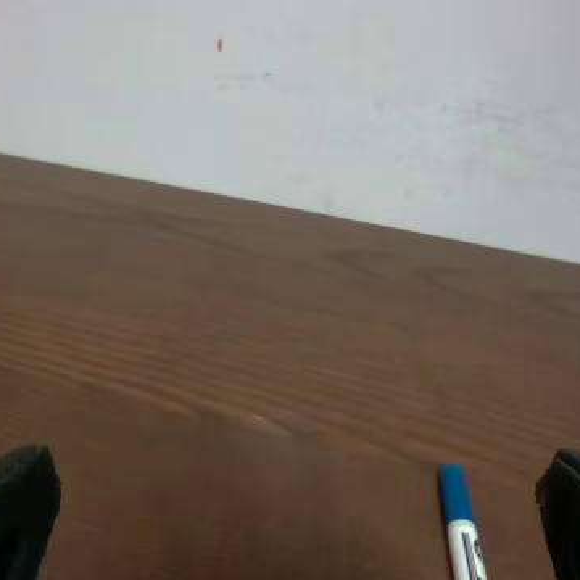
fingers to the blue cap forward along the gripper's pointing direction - 5.0 in
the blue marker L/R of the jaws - Right
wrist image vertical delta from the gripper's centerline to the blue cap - Down by 6.1 in
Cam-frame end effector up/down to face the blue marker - Down
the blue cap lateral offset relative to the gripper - Right by 3.4 in
